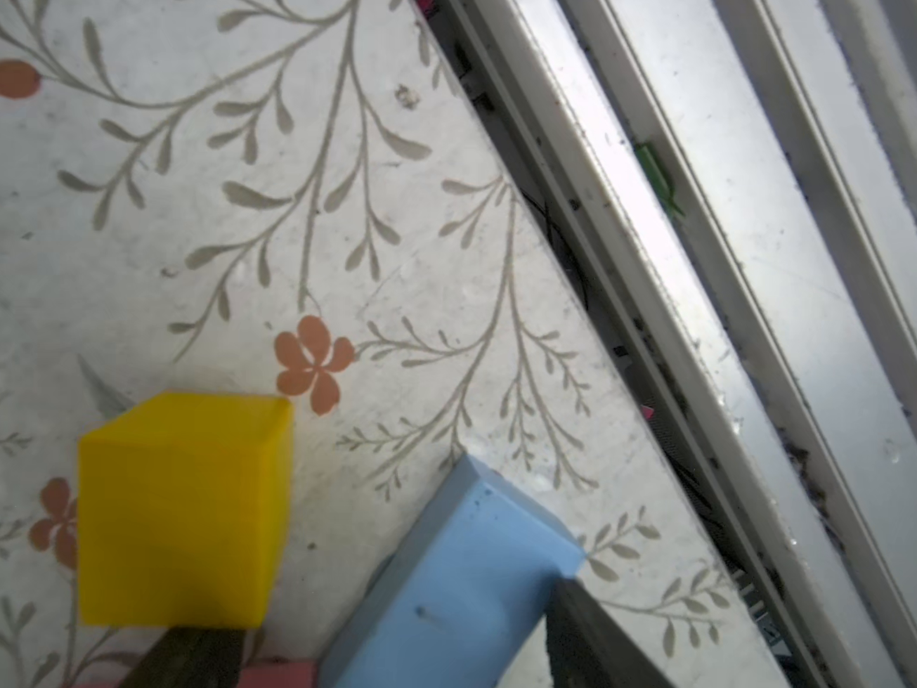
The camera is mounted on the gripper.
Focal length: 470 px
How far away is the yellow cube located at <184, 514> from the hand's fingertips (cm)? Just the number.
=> 4.9
